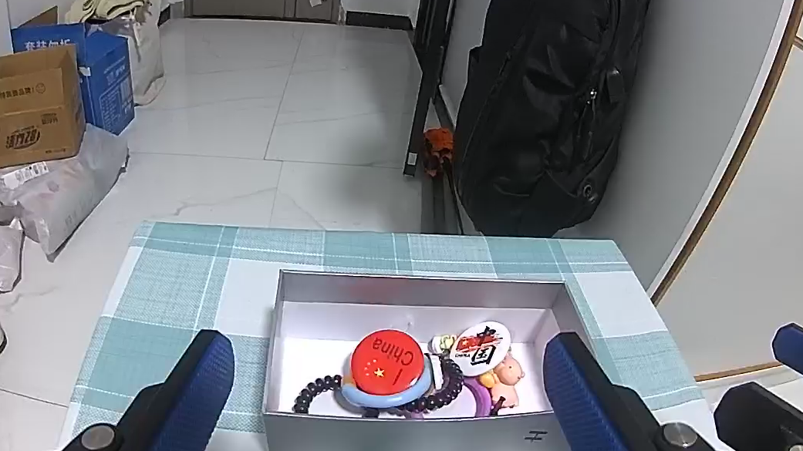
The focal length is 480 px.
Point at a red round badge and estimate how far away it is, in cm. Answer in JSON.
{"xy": [389, 359], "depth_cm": 26.8}
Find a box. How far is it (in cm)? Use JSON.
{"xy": [25, 109], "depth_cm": 80.5}
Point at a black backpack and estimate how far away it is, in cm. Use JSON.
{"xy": [551, 70], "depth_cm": 47.7}
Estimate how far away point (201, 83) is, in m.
1.595
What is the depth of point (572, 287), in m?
0.380
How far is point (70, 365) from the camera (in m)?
0.675
